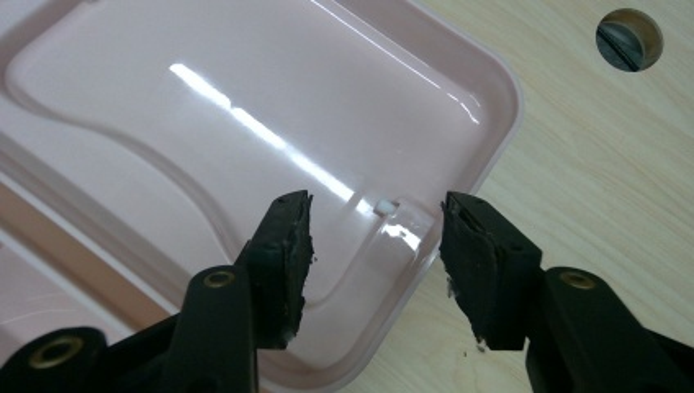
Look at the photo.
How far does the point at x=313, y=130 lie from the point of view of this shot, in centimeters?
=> 18.0 cm
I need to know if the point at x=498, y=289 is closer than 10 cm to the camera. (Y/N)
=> Y
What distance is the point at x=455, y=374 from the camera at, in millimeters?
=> 234 mm
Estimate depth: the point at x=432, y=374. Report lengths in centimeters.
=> 23.4 cm
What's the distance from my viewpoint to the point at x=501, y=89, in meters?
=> 0.158 m
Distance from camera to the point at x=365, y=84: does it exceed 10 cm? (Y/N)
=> Y
